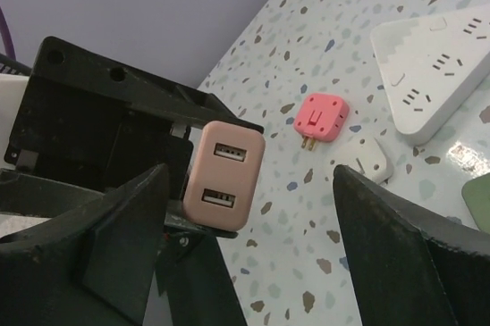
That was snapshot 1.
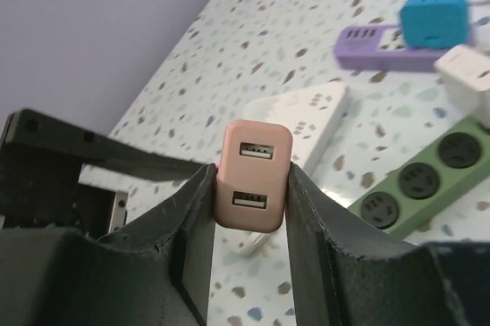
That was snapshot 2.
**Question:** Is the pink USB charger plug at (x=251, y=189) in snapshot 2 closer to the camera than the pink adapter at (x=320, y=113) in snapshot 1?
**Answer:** Yes.

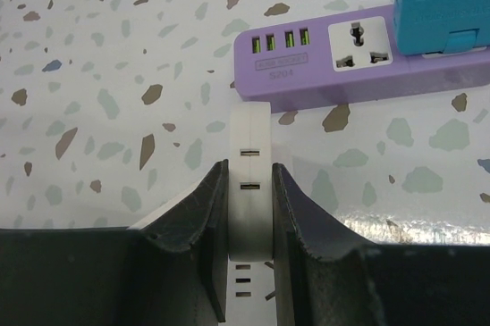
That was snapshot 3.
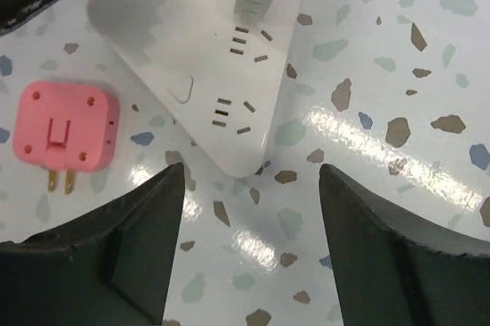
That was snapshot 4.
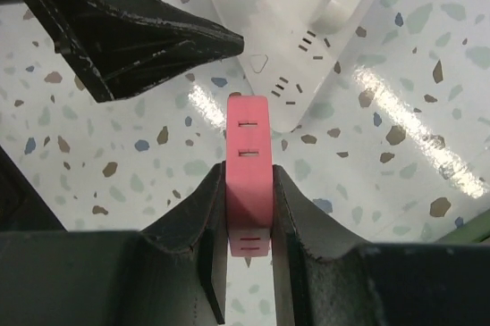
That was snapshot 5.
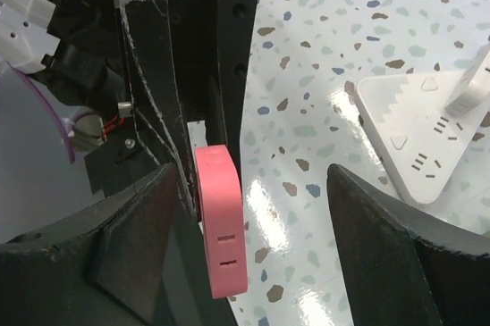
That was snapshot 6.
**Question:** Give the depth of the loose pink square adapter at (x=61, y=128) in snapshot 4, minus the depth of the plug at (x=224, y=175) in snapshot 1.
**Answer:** 3.7 inches.

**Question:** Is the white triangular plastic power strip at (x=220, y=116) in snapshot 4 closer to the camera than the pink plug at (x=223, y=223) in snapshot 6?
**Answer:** No.

